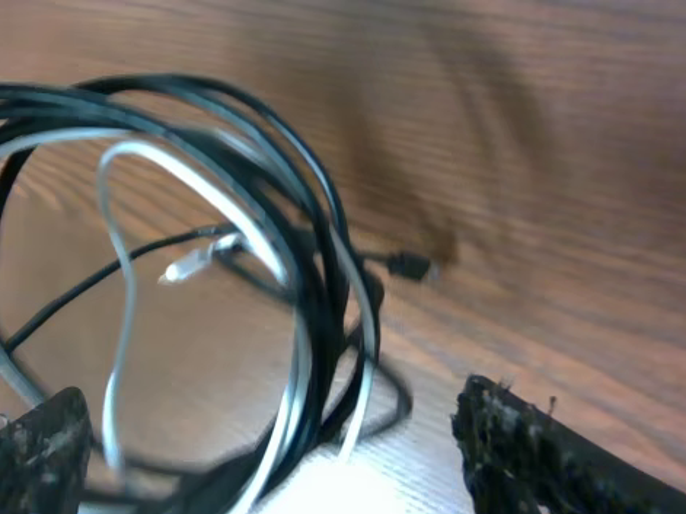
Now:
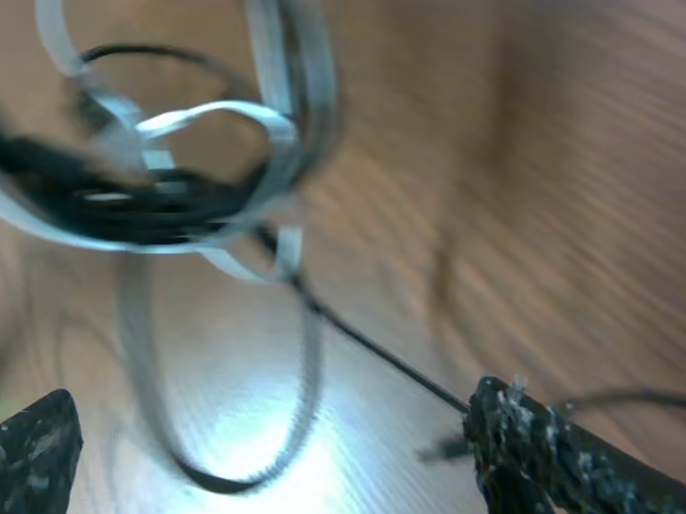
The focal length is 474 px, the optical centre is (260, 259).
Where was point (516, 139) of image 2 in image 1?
[372, 141]
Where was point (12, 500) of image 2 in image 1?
on the gripper
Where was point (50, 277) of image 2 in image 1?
hidden
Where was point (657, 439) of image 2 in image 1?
[609, 353]
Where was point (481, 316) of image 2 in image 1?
[412, 309]
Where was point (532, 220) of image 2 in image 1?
[416, 204]
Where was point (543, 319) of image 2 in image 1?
[466, 287]
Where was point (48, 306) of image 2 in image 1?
hidden
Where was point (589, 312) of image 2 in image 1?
[499, 264]
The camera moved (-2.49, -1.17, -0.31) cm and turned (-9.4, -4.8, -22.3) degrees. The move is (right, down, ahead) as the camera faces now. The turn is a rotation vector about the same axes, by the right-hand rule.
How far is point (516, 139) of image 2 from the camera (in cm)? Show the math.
In image 1: (372, 141)
Lens distortion: small
Without the rotation = (372, 141) rotated by (9.4, 4.8, 22.3) degrees = (476, 116)
Shift in x = 476 − 516 = -40 px
Pixels from centre = 476 − 260 = 216 px
Depth = (focal length × move right − pixels from centre × move ahead) / shift = (474 × (-2.49) − 216 × (-0.31)) / (-40) = (-1180.26 − (-66.96)) / (-40) = -1113.3 / (-40) = 27.8 cm
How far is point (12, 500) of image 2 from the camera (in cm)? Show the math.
In image 1: it moves with the camera, so can't triangulate
Depth by eye ≈ 8.0 cm
